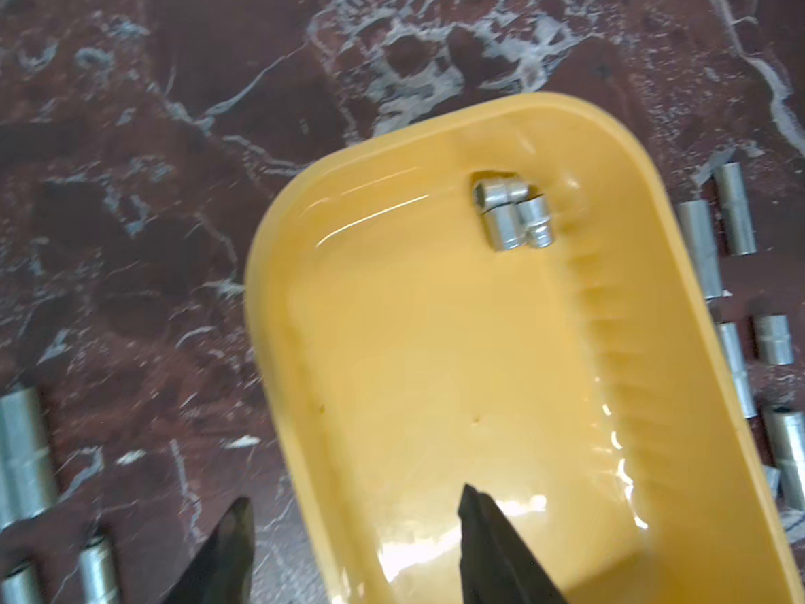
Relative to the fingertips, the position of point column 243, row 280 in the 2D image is higher.
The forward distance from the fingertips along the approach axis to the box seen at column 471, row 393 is 10.9 cm.
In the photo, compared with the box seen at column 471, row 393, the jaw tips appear lower.
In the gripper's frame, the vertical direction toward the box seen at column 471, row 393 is down.
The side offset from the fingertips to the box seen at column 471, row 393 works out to 5.5 cm right.
